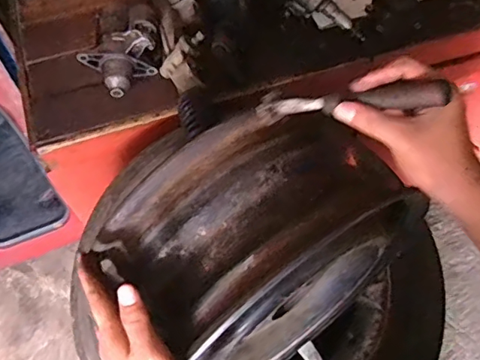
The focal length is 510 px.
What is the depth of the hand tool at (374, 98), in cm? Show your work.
Edge pixels: (258, 105), (452, 94)
Physical size across the line of sight ~ 16.4 cm
Size in pixels = sqrt((452 - 258)**2 + (105 - 94)**2) = 194 px
Depth = focal length * physical size / size in pixels = 510 * 16.4 / 194 = 43.1 cm
